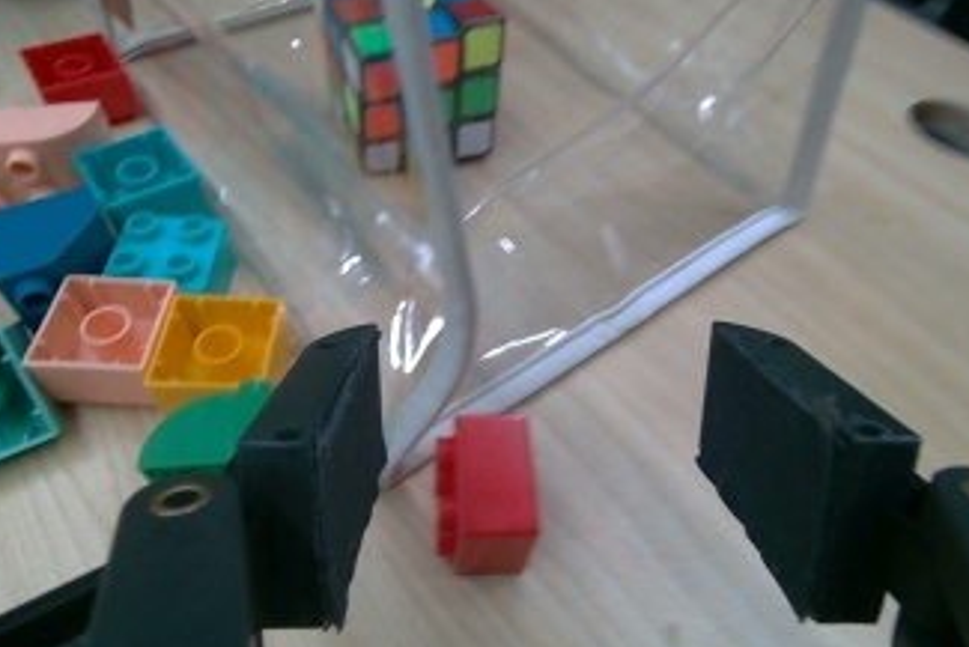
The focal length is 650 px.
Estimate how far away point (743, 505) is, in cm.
8.9
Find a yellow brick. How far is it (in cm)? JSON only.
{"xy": [219, 347], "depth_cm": 18.7}
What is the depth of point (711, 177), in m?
0.280
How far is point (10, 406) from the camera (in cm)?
17.9
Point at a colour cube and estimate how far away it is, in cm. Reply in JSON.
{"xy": [475, 93], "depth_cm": 24.6}
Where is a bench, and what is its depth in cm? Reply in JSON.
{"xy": [782, 311], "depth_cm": 23.8}
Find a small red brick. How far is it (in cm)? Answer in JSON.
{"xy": [487, 493], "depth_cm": 15.3}
